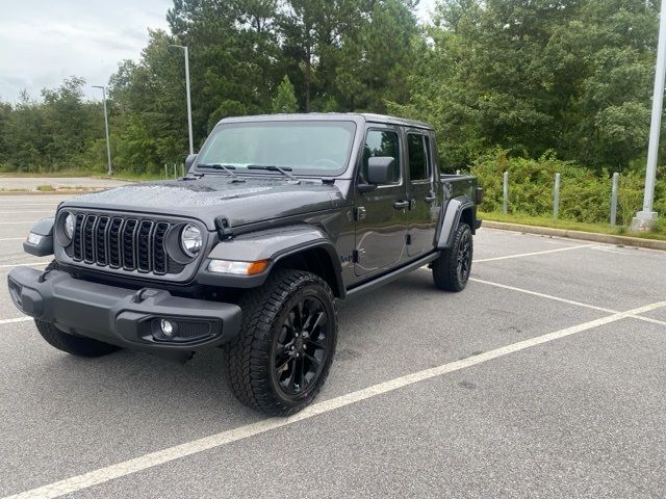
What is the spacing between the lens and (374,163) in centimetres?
373

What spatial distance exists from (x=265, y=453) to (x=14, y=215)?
12.9 metres

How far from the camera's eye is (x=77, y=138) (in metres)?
59.6

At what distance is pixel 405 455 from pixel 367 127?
253 cm

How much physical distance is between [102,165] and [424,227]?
5365cm

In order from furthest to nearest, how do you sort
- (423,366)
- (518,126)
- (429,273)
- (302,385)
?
(518,126)
(429,273)
(423,366)
(302,385)

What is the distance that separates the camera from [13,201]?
17.7 m

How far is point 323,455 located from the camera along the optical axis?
271cm

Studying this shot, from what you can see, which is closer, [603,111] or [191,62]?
[603,111]

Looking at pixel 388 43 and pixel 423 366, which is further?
pixel 388 43

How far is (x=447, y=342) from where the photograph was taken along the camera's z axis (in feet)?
14.6

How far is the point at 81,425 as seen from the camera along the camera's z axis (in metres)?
2.96

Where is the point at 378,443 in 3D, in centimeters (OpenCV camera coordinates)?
(24, 104, 283)

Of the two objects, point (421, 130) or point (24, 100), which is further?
point (24, 100)

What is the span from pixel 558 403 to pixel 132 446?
8.35ft

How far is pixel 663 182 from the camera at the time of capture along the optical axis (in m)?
13.8

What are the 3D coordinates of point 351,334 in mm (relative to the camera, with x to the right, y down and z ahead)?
(159, 741, 4594)

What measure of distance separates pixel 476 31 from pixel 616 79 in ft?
19.5

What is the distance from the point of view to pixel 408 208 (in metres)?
4.76

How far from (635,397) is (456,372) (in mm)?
1147

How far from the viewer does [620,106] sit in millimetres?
16375

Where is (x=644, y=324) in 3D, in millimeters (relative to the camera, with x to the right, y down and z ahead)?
(2995, 725, 5055)

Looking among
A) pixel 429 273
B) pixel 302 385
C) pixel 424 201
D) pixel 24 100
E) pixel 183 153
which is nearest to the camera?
pixel 302 385
